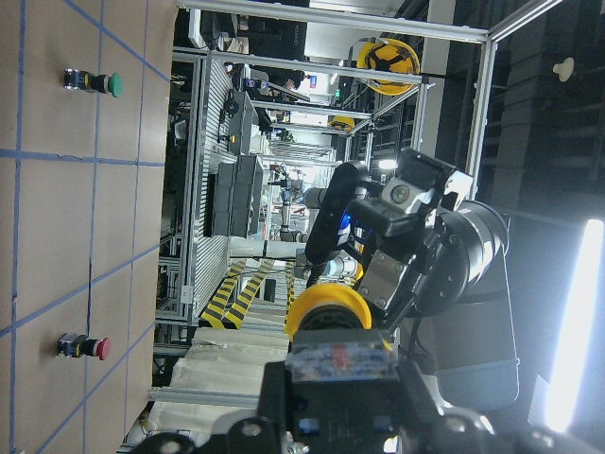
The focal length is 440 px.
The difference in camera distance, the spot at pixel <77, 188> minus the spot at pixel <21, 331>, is 5.0 in.
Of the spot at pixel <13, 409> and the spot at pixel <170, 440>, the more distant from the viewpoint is the spot at pixel <13, 409>.
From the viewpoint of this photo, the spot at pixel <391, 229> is 8.3 in away.
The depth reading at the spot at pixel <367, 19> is 49.5 in.
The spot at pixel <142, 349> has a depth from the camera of 49.6 in.
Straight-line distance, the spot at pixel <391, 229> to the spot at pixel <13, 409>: 27.0 in.
